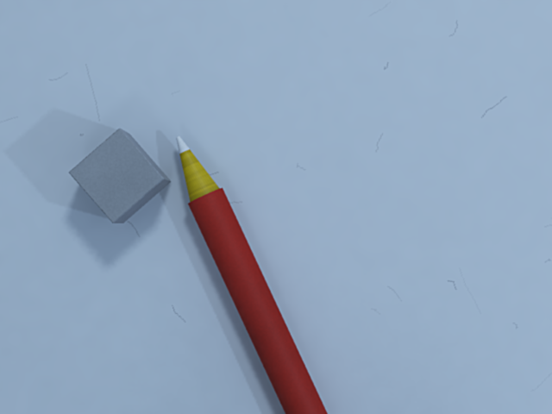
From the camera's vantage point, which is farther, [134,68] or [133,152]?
[134,68]

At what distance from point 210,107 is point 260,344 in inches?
3.49

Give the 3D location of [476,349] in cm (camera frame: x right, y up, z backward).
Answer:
(7.4, -5.2, -34.8)

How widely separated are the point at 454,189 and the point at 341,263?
5.0 centimetres

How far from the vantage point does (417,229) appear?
13.71 inches

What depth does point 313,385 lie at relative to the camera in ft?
1.11

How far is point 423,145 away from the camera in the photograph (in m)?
0.35

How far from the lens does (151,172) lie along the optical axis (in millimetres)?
325

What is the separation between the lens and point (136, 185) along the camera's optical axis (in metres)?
0.33

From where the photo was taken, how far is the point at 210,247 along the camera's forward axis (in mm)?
337

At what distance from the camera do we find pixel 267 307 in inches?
13.20

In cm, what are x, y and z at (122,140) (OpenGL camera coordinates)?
(-5.3, 2.3, -32.5)

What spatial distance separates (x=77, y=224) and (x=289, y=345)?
90 mm

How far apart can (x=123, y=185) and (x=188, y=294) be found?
50 millimetres

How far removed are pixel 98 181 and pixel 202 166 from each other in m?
0.04

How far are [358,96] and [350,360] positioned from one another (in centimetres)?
9.7

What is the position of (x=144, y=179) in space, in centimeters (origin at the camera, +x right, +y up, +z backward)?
(-4.5, 0.9, -32.5)

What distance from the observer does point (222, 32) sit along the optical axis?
0.35 metres

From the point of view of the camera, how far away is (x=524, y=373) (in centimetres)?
34.8
